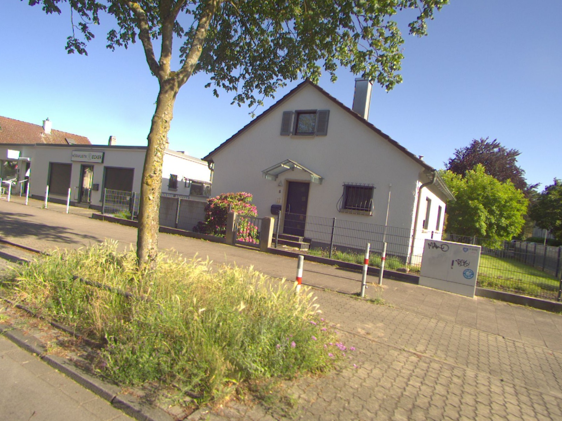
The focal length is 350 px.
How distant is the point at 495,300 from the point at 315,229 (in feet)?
21.2

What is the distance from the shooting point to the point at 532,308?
697 cm

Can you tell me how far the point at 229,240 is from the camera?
1104cm

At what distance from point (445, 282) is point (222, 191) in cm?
993

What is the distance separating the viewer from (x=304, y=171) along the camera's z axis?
42.8 ft

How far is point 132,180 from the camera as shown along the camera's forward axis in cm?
1806

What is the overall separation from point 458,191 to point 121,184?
22257mm

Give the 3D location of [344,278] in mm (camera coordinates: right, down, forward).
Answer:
(1448, 1493, 7859)

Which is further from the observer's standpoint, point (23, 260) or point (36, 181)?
point (36, 181)

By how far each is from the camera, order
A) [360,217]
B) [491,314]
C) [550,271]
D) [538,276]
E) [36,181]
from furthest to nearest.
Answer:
1. [36,181]
2. [550,271]
3. [538,276]
4. [360,217]
5. [491,314]

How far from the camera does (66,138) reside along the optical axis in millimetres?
37205

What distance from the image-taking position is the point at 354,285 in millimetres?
7270

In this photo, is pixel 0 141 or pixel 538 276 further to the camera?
pixel 0 141

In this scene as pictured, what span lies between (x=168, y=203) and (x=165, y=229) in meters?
1.69

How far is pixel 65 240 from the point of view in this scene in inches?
352

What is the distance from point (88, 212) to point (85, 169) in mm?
3878

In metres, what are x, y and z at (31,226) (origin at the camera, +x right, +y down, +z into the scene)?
(-7.89, 0.47, 10.96)

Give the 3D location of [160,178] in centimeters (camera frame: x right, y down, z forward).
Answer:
(-164, -42, 472)

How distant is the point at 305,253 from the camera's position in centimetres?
1191

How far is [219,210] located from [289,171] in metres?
3.26

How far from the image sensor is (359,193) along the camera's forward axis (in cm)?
1406

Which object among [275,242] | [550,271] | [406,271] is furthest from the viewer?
[550,271]

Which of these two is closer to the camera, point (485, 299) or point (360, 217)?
point (485, 299)
